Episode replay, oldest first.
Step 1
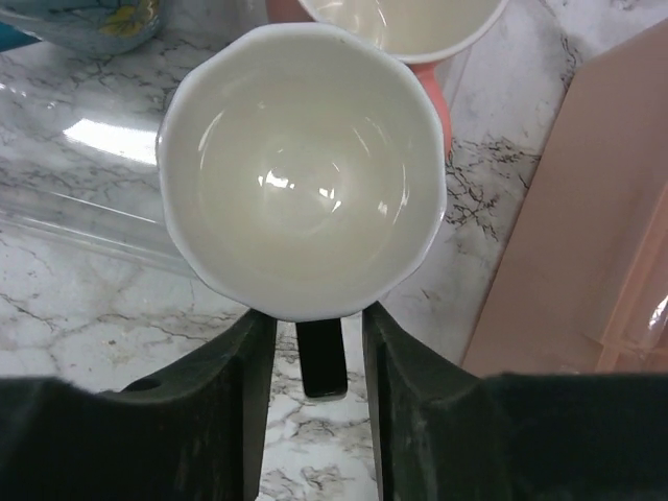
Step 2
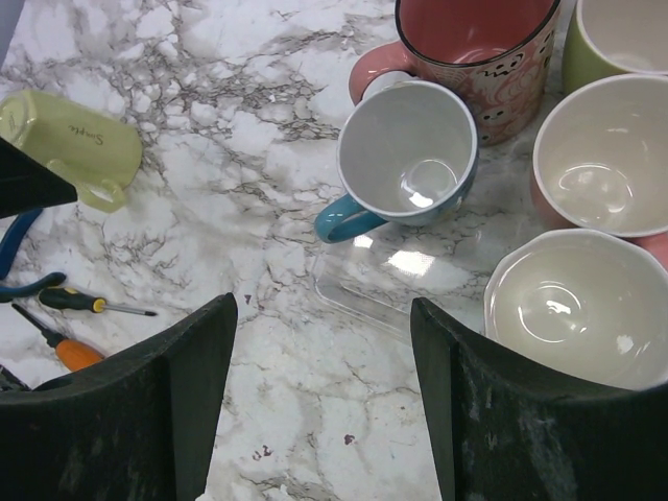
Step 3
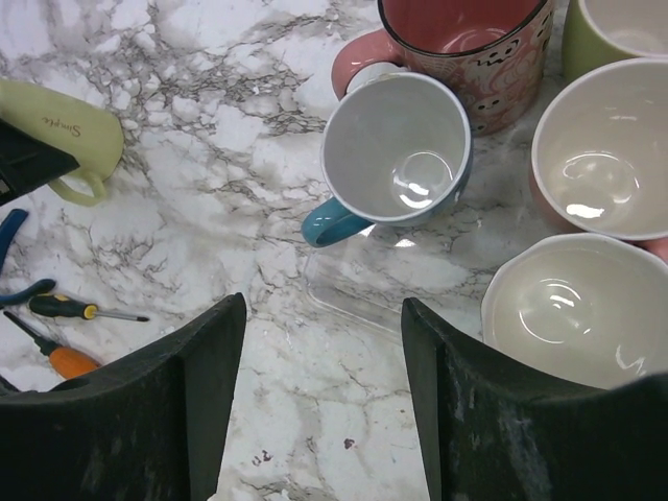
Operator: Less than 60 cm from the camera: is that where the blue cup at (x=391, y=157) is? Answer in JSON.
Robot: {"result": true}
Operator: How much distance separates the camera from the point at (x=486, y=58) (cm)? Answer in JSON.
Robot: {"result_cm": 19.7}
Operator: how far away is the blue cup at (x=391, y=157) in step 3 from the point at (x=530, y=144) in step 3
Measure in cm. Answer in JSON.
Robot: {"result_cm": 9.9}
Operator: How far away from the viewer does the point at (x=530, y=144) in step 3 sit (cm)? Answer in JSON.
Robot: {"result_cm": 29.1}
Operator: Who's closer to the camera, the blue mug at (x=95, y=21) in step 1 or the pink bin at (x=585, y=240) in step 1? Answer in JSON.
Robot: {"result": "blue mug"}
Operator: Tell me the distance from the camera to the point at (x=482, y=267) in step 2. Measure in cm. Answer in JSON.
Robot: {"result_cm": 31.3}
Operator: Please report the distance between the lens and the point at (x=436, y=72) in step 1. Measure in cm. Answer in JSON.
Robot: {"result_cm": 23.7}
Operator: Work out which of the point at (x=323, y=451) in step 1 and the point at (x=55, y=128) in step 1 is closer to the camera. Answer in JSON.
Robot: {"result": "point at (x=55, y=128) in step 1"}
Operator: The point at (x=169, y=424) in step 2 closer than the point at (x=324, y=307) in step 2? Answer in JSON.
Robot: {"result": true}
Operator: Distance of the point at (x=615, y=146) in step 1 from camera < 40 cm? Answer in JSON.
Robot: {"result": true}
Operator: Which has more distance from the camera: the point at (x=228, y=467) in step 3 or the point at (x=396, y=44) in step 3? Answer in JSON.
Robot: {"result": "point at (x=228, y=467) in step 3"}
